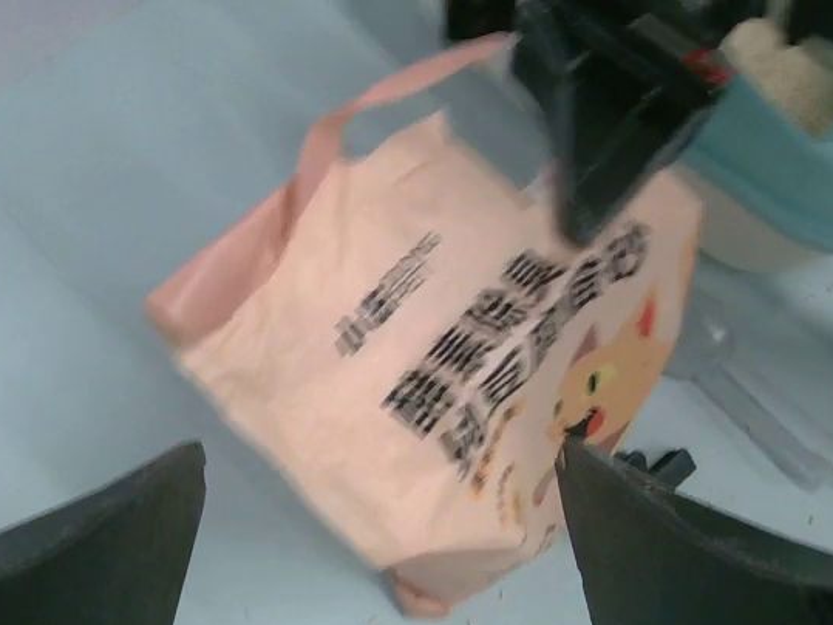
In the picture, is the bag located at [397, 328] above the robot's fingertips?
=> yes
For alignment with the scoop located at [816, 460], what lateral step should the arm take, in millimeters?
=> right: 318 mm
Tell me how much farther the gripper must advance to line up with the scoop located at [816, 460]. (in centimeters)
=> ~14.7 cm
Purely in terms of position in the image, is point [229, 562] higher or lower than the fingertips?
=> lower
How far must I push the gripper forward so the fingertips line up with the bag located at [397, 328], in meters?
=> ~0.085 m
